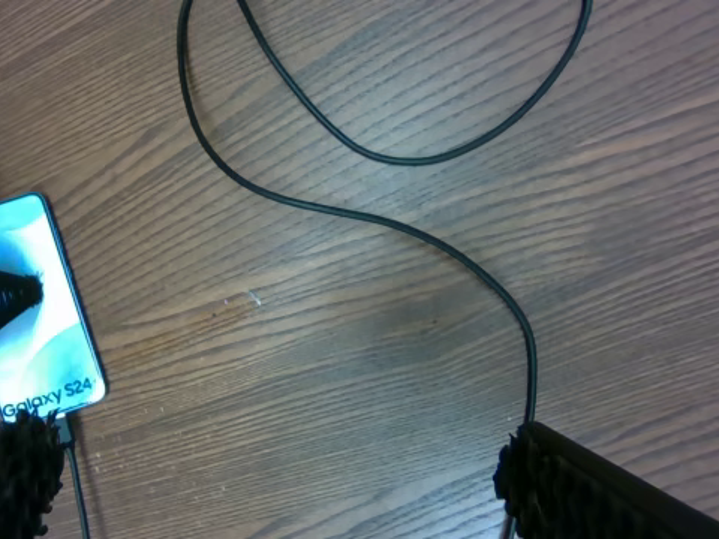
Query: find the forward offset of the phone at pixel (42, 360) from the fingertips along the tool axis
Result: About 0.222 meters
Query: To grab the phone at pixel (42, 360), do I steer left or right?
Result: Left
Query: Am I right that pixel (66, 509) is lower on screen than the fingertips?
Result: Yes
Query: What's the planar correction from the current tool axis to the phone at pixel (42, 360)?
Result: 0.185 meters left; 0.138 meters down
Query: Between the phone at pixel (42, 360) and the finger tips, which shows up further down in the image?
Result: The finger tips
